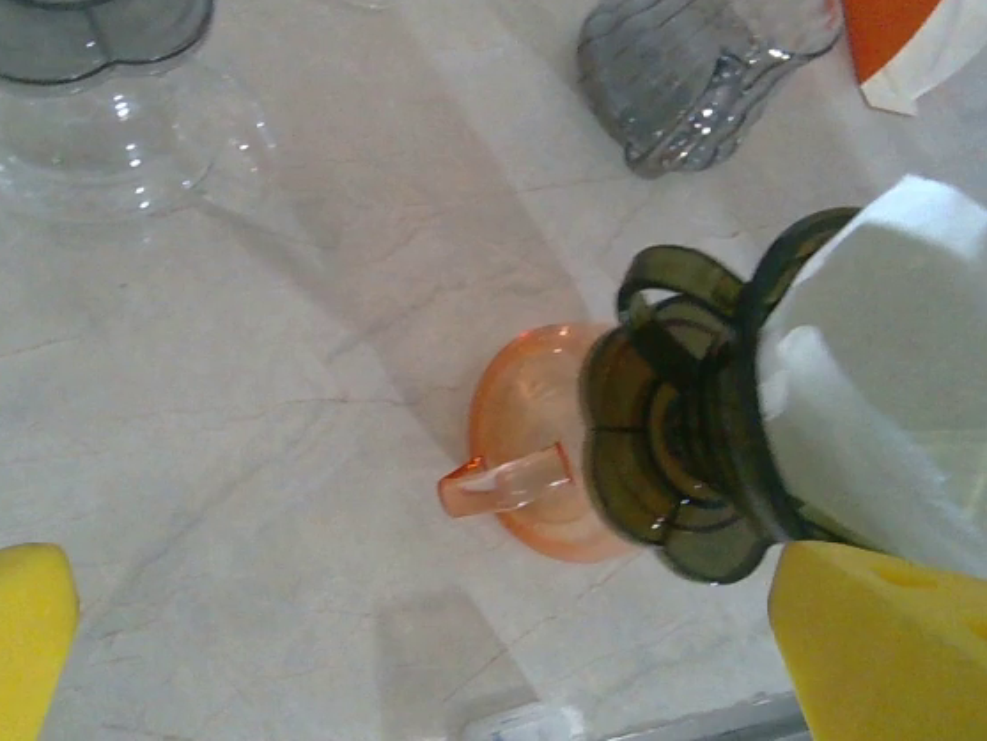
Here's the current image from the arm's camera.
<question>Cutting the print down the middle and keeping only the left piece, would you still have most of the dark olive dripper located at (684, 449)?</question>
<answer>No.</answer>
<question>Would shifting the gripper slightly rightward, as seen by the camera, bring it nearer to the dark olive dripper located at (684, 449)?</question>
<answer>Yes.</answer>
